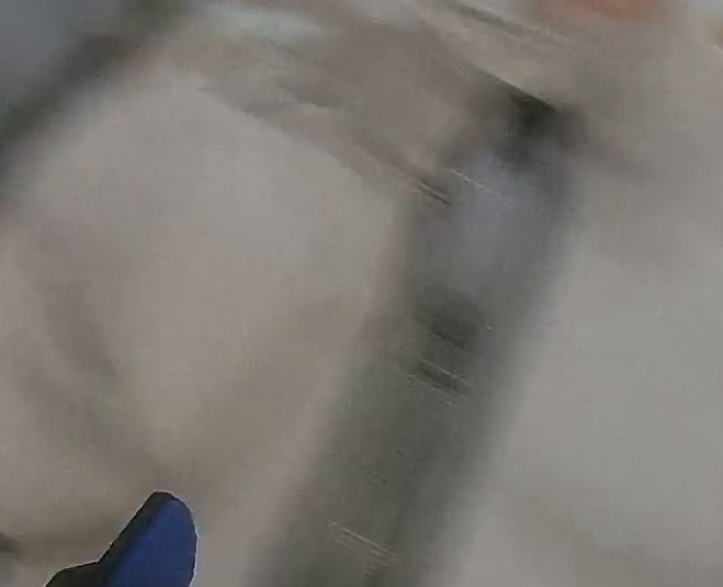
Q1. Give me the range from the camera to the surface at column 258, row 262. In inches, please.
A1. Roughly 10.9 inches.

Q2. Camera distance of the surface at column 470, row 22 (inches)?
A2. Roughly 15.1 inches.

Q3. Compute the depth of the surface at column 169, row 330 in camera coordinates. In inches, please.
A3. Roughly 10.2 inches.

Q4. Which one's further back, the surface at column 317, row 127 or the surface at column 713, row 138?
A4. The surface at column 317, row 127.

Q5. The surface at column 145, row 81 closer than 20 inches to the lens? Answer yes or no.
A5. Yes.

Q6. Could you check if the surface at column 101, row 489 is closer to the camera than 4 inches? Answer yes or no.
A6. No.

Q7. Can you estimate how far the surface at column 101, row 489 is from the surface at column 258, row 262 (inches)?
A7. Roughly 4.4 inches.

